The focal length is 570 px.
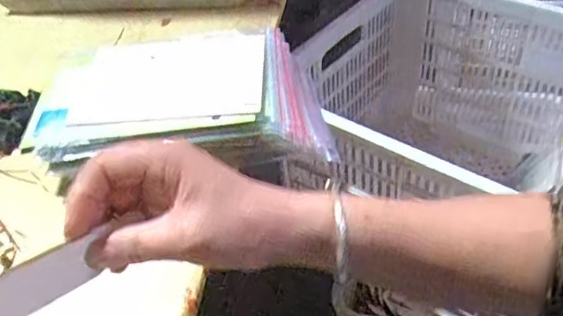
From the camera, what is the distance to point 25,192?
0.53 meters

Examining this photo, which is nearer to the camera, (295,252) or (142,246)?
(142,246)

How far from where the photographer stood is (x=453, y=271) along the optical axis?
1.171 ft

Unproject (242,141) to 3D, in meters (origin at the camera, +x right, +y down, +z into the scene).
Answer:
(-0.035, -0.015, 0.508)

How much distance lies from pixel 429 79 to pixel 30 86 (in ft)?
2.48

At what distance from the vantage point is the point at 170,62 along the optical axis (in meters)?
0.57

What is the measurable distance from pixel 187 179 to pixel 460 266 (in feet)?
0.58

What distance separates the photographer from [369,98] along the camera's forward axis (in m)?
1.03

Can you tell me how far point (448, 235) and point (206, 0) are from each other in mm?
494

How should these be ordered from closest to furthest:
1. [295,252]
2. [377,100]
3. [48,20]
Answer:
1. [295,252]
2. [48,20]
3. [377,100]

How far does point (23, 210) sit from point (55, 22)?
0.35 m

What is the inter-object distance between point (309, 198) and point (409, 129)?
78.0cm

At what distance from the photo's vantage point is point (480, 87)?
118.8cm

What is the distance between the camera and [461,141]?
43.52 inches

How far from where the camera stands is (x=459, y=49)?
104.9 cm

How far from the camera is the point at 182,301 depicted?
43.3 centimetres

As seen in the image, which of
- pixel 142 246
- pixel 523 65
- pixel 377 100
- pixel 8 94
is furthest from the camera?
pixel 377 100

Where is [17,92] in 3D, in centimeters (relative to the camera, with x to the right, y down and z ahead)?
(-29.2, -7.2, 62.7)

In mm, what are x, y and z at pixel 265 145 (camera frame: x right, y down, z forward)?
(-14, -11, 510)

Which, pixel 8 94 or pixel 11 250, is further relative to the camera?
pixel 8 94

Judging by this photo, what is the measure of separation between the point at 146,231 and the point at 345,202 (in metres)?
0.12

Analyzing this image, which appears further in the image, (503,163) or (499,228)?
(503,163)

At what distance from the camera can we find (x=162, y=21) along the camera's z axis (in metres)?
0.74
